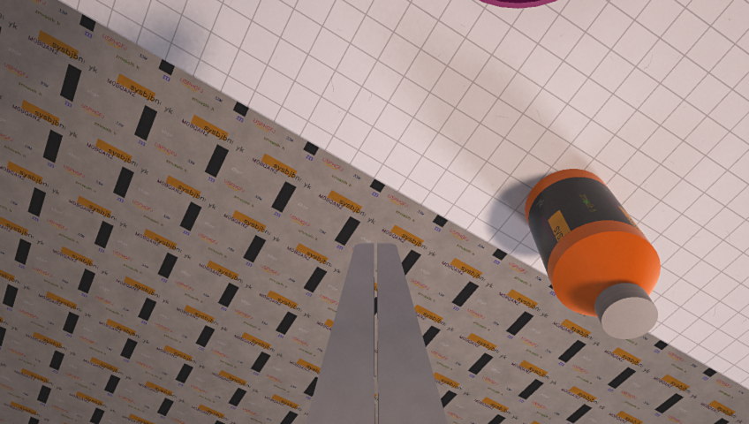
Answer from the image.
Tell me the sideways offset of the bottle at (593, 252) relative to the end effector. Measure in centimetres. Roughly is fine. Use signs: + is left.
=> -13
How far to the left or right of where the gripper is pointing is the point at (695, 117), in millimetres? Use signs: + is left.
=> -228
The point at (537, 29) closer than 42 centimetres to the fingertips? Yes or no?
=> Yes
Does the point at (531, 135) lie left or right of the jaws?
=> right
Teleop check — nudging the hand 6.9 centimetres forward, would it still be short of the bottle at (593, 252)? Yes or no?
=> Yes
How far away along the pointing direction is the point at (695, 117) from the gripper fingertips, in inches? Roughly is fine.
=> 9
